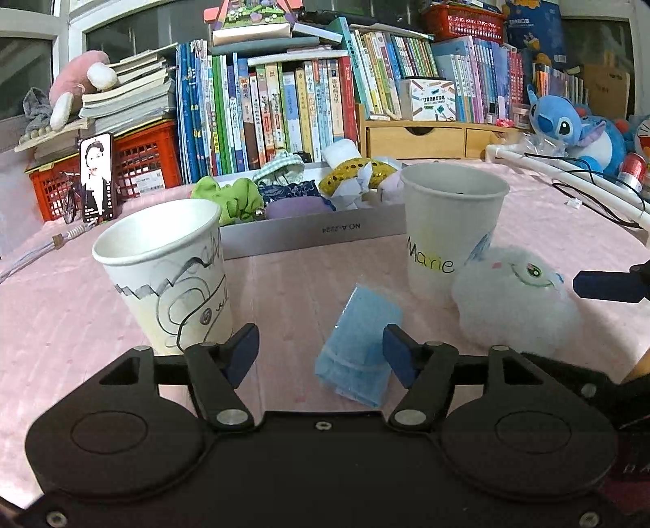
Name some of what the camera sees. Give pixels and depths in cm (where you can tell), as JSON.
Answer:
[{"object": "counter", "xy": [60, 308]}, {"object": "scribbled cup", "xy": [167, 268], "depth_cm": 12.6}, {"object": "blue packet", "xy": [359, 345], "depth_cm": 15.5}]

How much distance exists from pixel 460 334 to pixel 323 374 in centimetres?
9.9

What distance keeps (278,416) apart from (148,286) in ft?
0.327

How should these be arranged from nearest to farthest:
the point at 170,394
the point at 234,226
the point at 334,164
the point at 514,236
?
1. the point at 170,394
2. the point at 234,226
3. the point at 514,236
4. the point at 334,164

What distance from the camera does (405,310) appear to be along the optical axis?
0.207 meters

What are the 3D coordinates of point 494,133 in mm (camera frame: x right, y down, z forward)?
(415, -296, 610)

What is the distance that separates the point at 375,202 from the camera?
13.27 inches

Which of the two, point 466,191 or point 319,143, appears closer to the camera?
point 466,191

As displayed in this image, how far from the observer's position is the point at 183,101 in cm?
47.6

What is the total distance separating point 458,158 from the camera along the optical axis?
0.624 metres

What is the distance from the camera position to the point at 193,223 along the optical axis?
173 millimetres

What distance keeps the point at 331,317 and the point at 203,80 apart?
1.676 feet

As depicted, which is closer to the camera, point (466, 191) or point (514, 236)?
point (466, 191)

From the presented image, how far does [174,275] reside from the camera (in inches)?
5.10

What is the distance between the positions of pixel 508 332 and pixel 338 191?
0.227 m

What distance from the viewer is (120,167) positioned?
18.91 inches

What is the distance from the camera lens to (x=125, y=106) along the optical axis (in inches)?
16.56

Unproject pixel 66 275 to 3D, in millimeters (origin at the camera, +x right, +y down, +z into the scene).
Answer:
(-318, 24, 275)
